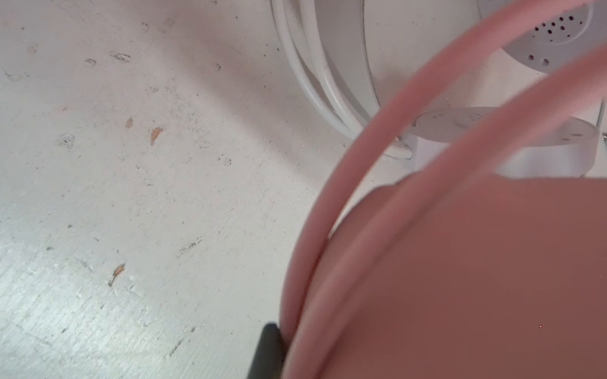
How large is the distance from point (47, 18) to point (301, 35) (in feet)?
0.38

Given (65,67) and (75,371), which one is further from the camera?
(75,371)

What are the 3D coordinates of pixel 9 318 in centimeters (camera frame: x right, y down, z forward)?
(-12.2, 4.9, 16.4)

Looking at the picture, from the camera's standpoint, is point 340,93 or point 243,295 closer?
point 340,93

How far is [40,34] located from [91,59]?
0.02 metres

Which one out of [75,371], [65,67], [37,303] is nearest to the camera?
[65,67]

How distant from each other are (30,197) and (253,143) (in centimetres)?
10.1

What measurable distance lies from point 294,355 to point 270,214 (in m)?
0.15

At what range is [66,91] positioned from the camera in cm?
14.6

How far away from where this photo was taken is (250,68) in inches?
7.41

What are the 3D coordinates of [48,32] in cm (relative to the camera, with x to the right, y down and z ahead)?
(-9.7, -5.6, 13.5)

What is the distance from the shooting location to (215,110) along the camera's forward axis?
0.607 ft

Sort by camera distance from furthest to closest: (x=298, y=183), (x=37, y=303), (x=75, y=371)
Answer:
(x=298, y=183)
(x=75, y=371)
(x=37, y=303)

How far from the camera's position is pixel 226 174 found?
0.20m

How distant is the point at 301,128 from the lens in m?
0.22

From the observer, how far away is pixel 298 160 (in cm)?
22.6

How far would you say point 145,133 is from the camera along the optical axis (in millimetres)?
169

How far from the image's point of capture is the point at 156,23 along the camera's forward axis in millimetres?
156

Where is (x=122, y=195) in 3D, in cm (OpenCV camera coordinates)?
(-8.2, 0.2, 17.3)

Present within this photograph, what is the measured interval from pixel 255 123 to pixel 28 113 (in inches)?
3.95

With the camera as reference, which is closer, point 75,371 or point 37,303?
point 37,303

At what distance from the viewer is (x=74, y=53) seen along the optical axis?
0.468 ft

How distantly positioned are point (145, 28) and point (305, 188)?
12.3 cm
